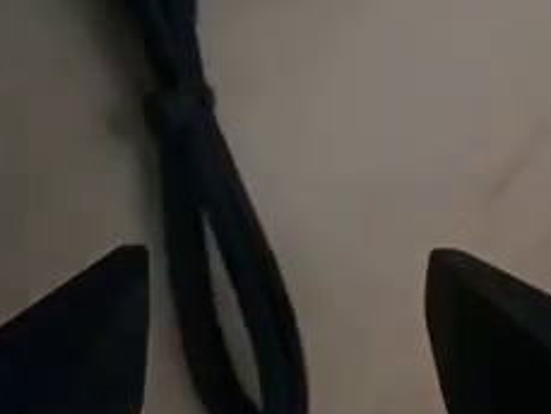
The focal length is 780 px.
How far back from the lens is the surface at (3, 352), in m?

roughly 0.07 m

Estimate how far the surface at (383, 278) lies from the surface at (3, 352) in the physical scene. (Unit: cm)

roughly 8 cm

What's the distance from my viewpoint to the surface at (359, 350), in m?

roughly 0.14 m

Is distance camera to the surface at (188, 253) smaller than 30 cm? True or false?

true

